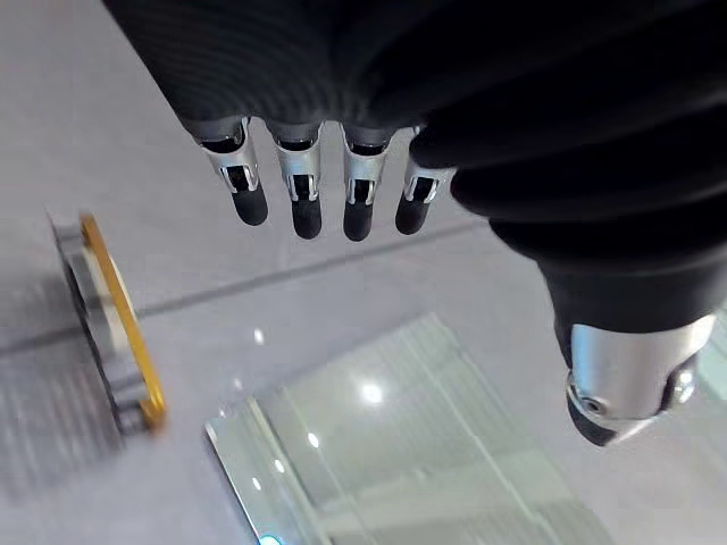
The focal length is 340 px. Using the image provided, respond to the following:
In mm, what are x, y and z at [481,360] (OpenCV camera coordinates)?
(229, 168, 723)

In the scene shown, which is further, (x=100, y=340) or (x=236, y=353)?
(x=236, y=353)

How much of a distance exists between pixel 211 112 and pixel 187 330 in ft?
1.83

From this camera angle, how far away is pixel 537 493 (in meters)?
0.61

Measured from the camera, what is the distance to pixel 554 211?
0.06m

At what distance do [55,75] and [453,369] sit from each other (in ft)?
3.50

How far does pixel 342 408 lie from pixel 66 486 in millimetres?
353

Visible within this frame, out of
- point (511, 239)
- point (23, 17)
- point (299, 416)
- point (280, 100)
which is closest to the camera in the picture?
point (280, 100)

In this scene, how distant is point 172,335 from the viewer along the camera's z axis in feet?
1.76

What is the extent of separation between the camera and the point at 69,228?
561 mm

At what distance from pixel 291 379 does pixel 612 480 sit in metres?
0.64

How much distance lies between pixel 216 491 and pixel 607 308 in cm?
51.3

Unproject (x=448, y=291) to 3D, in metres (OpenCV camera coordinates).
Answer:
(0.179, 0.024, 0.811)

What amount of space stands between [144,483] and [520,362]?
0.70m

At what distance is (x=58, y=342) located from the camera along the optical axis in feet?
1.51

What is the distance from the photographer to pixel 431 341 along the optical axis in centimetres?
71.5

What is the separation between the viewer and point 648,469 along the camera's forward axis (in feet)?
2.25

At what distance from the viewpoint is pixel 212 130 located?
0.319 feet

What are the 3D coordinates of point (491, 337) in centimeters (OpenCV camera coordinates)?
(26.8, 12.8, 77.2)

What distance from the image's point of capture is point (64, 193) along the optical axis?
597mm

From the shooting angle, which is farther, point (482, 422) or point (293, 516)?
point (482, 422)

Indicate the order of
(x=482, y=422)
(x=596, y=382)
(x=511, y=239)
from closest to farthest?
(x=511, y=239), (x=596, y=382), (x=482, y=422)

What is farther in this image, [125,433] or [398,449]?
[398,449]
